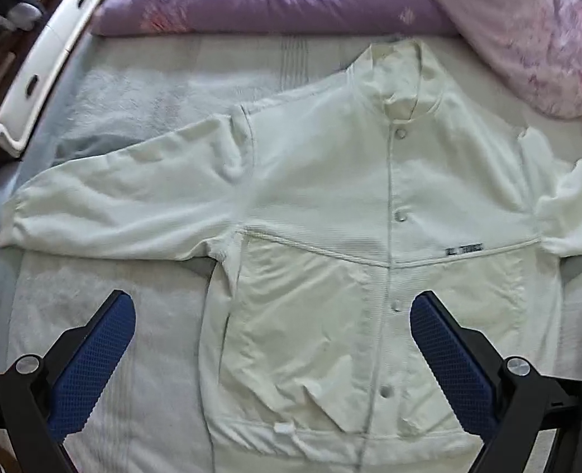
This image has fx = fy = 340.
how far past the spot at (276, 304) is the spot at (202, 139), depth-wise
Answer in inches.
roughly 2.9 inches

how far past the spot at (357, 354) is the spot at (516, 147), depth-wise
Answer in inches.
roughly 2.8 inches

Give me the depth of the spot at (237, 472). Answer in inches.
roughly 15.2 inches

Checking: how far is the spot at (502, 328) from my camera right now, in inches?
roughly 16.4 inches

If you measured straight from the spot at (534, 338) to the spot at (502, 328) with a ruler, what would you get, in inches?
roughly 2.6 inches

